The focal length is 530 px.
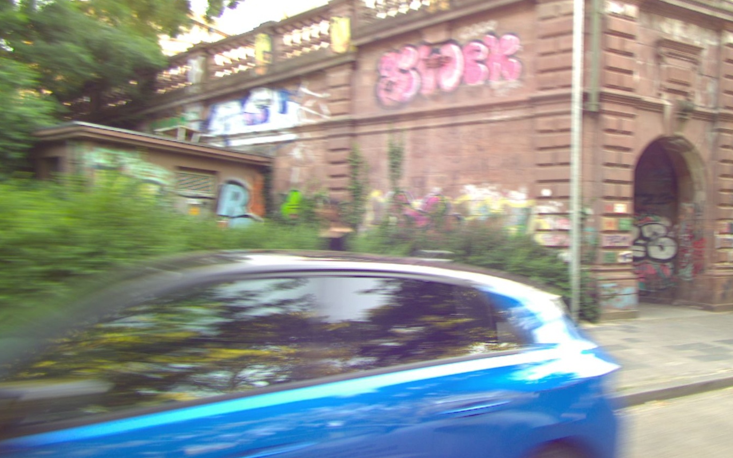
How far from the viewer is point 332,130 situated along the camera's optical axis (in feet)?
42.7

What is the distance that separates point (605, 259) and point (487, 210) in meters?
2.57

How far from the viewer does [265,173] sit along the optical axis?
14462 millimetres

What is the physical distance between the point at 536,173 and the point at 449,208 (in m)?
2.10

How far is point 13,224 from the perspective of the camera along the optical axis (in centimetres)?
622

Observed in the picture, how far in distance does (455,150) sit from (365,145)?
7.73ft

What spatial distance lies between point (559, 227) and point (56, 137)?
10.0 m

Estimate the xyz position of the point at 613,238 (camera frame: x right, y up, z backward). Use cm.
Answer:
(485, -16, -985)

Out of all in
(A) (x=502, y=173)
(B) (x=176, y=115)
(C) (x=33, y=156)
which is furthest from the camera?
(B) (x=176, y=115)

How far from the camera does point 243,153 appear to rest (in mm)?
13723

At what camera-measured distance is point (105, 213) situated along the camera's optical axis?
23.8 ft

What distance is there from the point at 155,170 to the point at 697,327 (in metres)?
11.3

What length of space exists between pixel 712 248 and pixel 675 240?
2.98 feet

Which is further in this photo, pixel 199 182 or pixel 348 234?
pixel 199 182

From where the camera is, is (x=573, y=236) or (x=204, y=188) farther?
(x=204, y=188)

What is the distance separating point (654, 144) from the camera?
12.2m

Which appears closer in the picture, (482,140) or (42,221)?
(42,221)

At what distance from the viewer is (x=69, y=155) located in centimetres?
1088

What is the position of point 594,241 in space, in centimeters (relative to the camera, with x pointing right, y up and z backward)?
(441, -21, -976)

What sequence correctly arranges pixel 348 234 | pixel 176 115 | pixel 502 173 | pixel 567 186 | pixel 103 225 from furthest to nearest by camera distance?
pixel 176 115
pixel 502 173
pixel 567 186
pixel 103 225
pixel 348 234

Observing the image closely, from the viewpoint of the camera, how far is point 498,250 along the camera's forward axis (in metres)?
9.64

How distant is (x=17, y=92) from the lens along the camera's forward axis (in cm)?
1153

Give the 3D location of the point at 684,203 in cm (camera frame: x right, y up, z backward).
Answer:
(740, 60, -1155)
